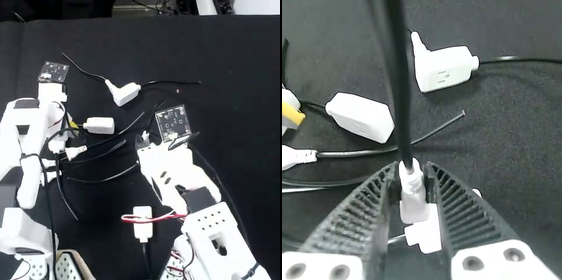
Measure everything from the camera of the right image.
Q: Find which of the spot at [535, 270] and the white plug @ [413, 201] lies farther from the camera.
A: The white plug @ [413, 201]
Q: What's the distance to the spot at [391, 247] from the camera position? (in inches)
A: 7.2 in
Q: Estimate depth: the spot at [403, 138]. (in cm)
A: 9.3 cm
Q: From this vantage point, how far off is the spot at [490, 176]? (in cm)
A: 20.0 cm
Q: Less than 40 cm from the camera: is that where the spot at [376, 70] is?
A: Yes
